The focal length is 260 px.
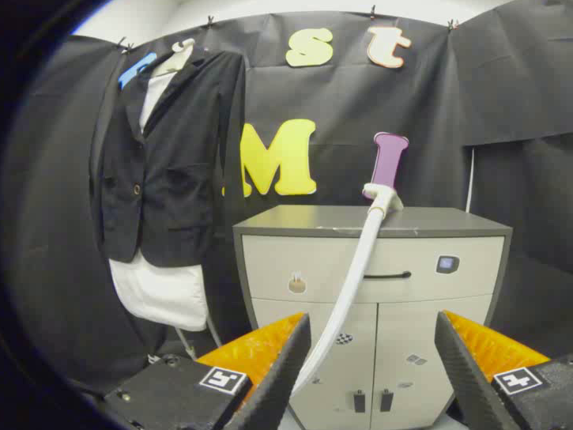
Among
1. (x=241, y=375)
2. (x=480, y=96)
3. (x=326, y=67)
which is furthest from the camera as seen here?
(x=326, y=67)

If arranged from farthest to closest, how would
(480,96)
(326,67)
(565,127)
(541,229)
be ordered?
(326,67) > (480,96) > (541,229) > (565,127)

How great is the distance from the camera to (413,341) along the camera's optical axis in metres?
0.41

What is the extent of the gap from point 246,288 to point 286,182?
21.12 inches

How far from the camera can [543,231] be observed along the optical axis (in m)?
0.42

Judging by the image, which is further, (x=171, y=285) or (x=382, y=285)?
(x=171, y=285)

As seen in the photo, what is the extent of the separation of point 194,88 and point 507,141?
88.7cm

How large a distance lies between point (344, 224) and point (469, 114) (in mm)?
721

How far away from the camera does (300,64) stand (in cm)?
85.0

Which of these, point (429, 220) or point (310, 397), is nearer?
point (429, 220)

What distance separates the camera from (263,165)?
0.91 m

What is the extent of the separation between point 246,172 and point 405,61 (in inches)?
31.44

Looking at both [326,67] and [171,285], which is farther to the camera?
[326,67]

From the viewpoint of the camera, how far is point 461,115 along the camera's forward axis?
27.98 inches

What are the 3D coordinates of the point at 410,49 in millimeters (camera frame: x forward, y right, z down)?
(739, 421, -797)

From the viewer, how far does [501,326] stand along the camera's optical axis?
56.2cm

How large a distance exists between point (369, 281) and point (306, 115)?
72.9 cm

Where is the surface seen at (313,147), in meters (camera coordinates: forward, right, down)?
(0.893, 0.086, -0.278)

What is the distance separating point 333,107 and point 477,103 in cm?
52.9

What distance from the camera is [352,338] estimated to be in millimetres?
445

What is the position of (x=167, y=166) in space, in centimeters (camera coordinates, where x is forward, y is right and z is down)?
(52.3, -28.2, -11.9)

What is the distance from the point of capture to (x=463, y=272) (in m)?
0.36

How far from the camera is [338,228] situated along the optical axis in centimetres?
40.8
